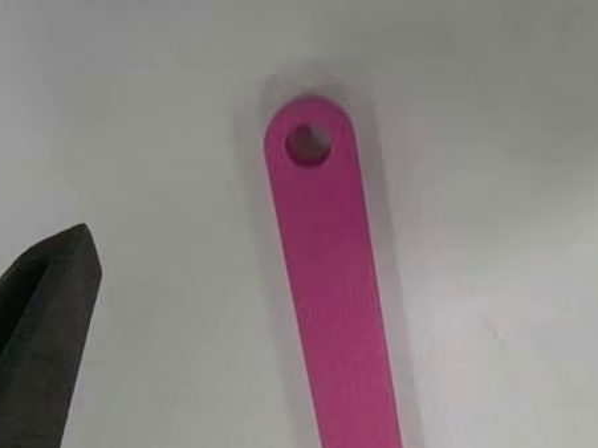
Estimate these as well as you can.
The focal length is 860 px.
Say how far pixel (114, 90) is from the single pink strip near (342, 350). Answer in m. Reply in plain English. Roughly 0.071 meters.
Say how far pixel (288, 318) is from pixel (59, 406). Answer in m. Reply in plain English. Roughly 0.084 meters.
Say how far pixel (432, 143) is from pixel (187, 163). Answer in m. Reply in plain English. Roughly 0.050 meters.
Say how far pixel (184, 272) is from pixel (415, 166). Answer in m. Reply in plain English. Roughly 0.054 meters.
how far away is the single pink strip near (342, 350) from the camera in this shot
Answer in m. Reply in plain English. I'd say 0.185 meters.
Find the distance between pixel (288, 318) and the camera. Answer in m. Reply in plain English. It's 0.188 meters away.
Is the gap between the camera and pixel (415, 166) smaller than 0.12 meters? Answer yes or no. No.
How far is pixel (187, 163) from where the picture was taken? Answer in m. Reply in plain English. About 0.178 meters from the camera.
